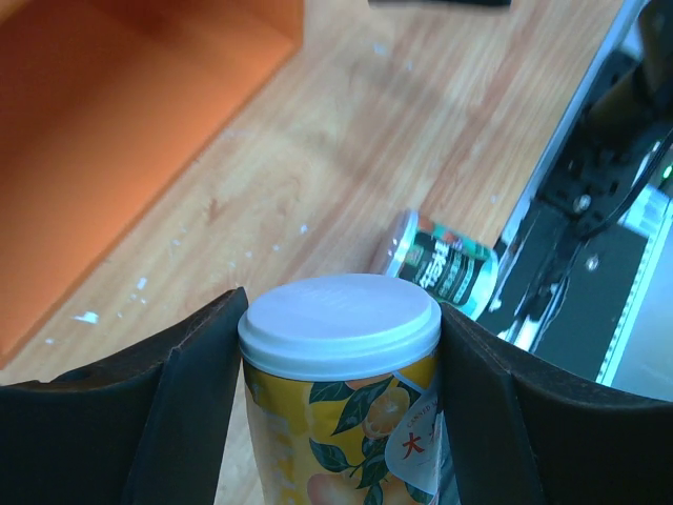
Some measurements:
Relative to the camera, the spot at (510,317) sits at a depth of 12.7 in.
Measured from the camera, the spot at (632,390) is 12.5 in away.
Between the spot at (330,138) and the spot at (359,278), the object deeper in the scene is the spot at (330,138).
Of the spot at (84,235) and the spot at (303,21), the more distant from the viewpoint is the spot at (303,21).
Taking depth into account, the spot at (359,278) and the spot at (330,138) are 9.0 in apart.
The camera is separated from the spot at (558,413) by 2.3 in.
